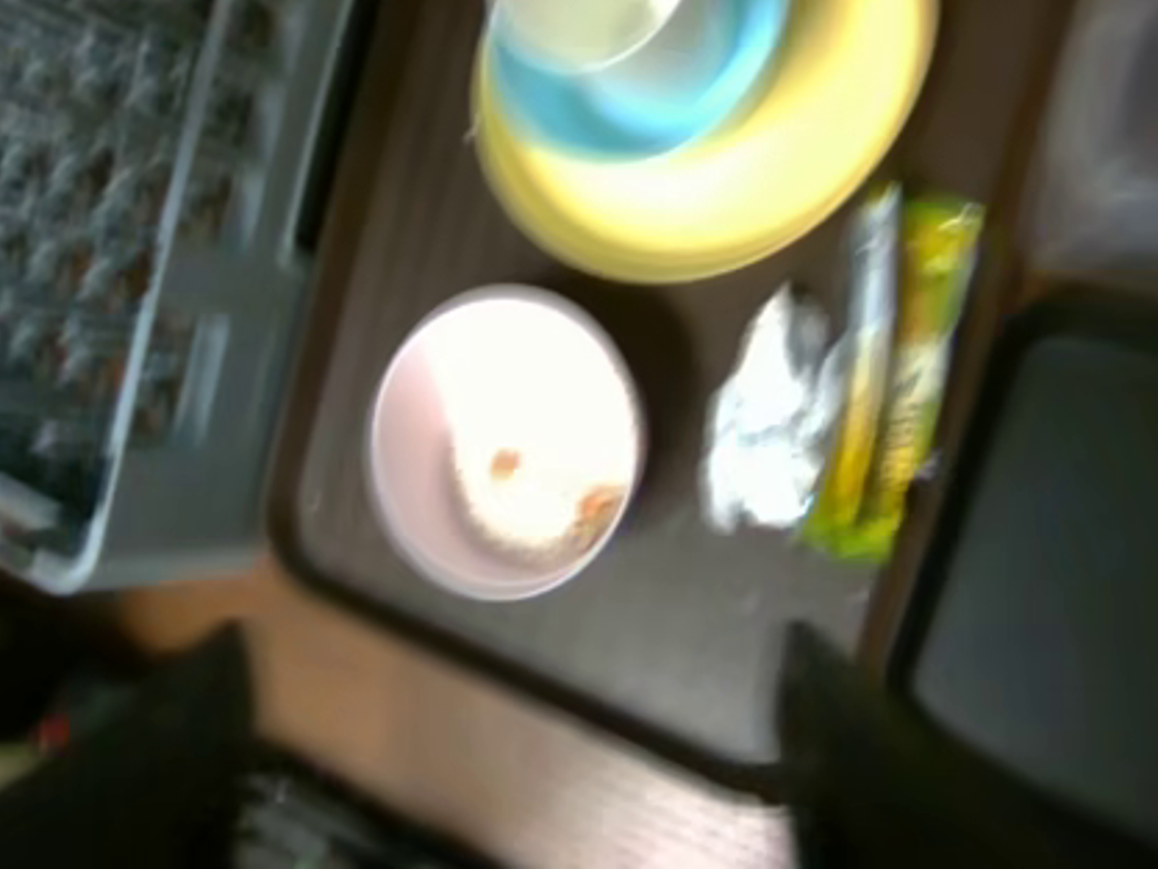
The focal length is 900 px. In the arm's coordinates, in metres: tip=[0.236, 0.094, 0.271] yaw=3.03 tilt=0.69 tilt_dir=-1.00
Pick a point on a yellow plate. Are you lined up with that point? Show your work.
Yellow plate: at (670, 217)
Where the gripper would land if lowered vertically: (835, 524)
Offset right in the image ≈ -0.065 m
Offset up in the image ≈ 0.122 m
Image right, in the arm's axes = (cos(yaw), sin(yaw)) = (cos(3.03), sin(3.03)) = (-0.994, 0.111)
Image up, in the arm's axes = (-sin(yaw), cos(yaw)) = (-0.111, -0.994)
Move = offset right × image right + offset up × image up = -0.065 × (-0.994, 0.111) + 0.122 × (-0.111, -0.994) = (0.051, -0.128) m
New position = tip + move = (0.236, 0.094) + (0.051, -0.128) = (0.287, -0.034) m
Distance to move = √(0.051² + (-0.128)²) = 0.138 m
Lined up (within 0.02 m)? 0.138 ≥ 0.02, so no
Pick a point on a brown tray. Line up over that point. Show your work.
Brown tray: at (645, 645)
Where the gripper would land if lowered vertically: (835, 524)
Offset right in the image ≈ -0.079 m
Offset up in the image ≈ -0.055 m
Image right, in the arm's axes = (cos(yaw), sin(yaw)) = (cos(3.03), sin(3.03)) = (-0.994, 0.111)
Image up, in the arm's axes = (-sin(yaw), cos(yaw)) = (-0.111, -0.994)
Move = offset right × image right + offset up × image up = -0.079 × (-0.994, 0.111) + (-0.055) × (-0.111, -0.994) = (0.085, 0.046) m
New position = tip + move = (0.236, 0.094) + (0.085, 0.046) = (0.321, 0.140) m
Distance to move = √(0.085² + 0.046²) = 0.097 m
Lined up before the move (within 0.02 m)? 0.097 ≥ 0.02, so no
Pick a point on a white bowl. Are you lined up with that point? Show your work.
White bowl: at (504, 378)
Where the gripper would land if lowered vertically: (835, 524)
Offset right in the image ≈ -0.138 m
Offset up in the image ≈ 0.056 m
Image right, in the arm's axes = (cos(yaw), sin(yaw)) = (cos(3.03), sin(3.03)) = (-0.994, 0.111)
Image up, in the arm's axes = (-sin(yaw), cos(yaw)) = (-0.111, -0.994)
Move = offset right × image right + offset up × image up = -0.138 × (-0.994, 0.111) + 0.056 × (-0.111, -0.994) = (0.131, -0.071) m
New position = tip + move = (0.236, 0.094) + (0.131, -0.071) = (0.367, 0.023) m
Distance to move = √(0.131² + (-0.071)²) = 0.149 m
Lined up (within 0.02 m)? 0.149 ≥ 0.02, so no
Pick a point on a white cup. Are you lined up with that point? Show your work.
White cup: at (609, 12)
Where the gripper would land if lowered vertically: (835, 524)
Offset right in the image ≈ -0.061 m
Offset up in the image ≈ 0.174 m
Image right, in the arm's axes = (cos(yaw), sin(yaw)) = (cos(3.03), sin(3.03)) = (-0.994, 0.111)
Image up, in the arm's axes = (-sin(yaw), cos(yaw)) = (-0.111, -0.994)
Move = offset right × image right + offset up × image up = -0.061 × (-0.994, 0.111) + 0.174 × (-0.111, -0.994) = (0.041, -0.180) m
New position = tip + move = (0.236, 0.094) + (0.041, -0.180) = (0.277, -0.086) m
Distance to move = √(0.041² + (-0.180)²) = 0.185 m
Lined up (within 0.02 m)? 0.185 ≥ 0.02, so no
